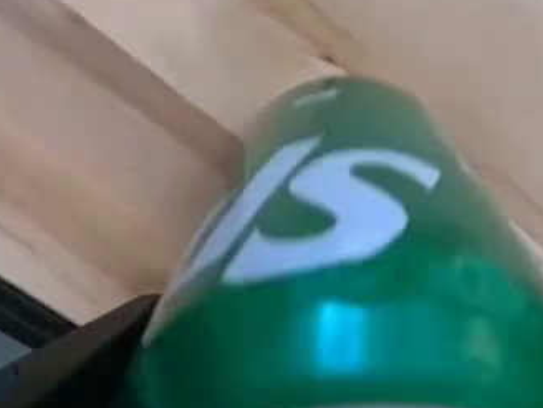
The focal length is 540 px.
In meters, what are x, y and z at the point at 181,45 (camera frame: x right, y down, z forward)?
(-0.026, -0.046, 0.162)

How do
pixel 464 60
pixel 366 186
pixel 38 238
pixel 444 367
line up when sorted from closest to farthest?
1. pixel 444 367
2. pixel 366 186
3. pixel 464 60
4. pixel 38 238

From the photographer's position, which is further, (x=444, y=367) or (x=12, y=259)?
(x=12, y=259)

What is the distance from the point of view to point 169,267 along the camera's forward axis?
19.6cm

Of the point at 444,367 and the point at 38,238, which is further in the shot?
the point at 38,238

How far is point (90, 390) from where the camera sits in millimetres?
77

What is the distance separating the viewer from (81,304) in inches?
8.19

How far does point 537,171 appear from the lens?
0.16m

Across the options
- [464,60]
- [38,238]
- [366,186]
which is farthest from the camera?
[38,238]

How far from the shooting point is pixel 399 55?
15.5 centimetres

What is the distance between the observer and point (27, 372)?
0.237 feet

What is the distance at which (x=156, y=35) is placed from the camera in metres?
0.16

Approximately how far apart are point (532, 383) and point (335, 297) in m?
0.03

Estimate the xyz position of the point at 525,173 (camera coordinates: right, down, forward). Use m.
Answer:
(0.080, -0.010, 0.164)

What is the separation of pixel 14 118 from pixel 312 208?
0.14 meters

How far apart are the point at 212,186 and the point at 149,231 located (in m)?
0.03

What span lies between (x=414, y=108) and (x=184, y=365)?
0.328ft

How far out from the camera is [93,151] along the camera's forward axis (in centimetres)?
18.0

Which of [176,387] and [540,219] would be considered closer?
[176,387]

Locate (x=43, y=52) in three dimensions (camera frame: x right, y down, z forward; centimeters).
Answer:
(-6.8, -4.6, 16.8)

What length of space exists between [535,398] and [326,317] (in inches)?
1.00

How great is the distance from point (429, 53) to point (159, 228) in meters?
0.10

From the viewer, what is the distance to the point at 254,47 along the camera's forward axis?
159mm
